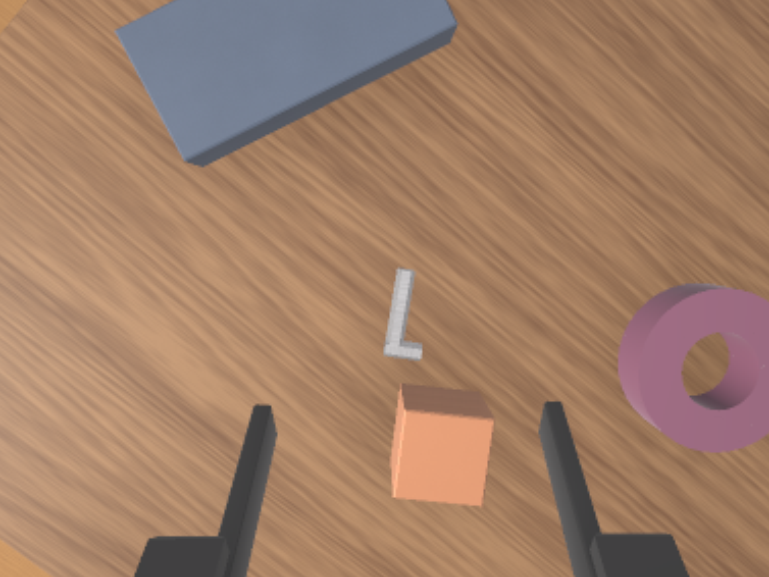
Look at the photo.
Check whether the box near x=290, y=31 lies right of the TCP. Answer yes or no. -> no
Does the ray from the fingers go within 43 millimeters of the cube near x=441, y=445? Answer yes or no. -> no
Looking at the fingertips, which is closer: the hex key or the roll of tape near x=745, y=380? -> hex key
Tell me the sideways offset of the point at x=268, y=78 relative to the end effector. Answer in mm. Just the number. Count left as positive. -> 50
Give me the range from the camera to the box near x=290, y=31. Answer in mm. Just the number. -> 200
